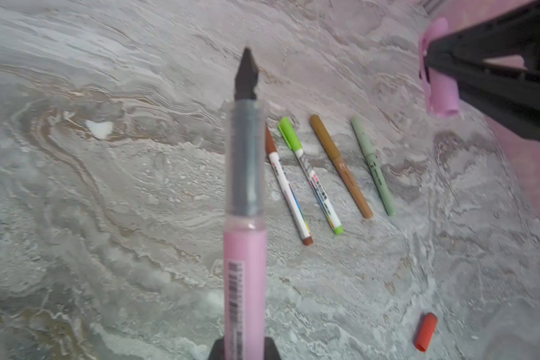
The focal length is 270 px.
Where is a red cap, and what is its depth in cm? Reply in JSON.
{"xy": [426, 331], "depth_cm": 29.6}
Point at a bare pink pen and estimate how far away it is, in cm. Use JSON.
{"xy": [244, 269], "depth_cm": 6.7}
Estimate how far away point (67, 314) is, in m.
0.19
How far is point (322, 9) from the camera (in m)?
0.46
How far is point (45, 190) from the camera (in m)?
0.21
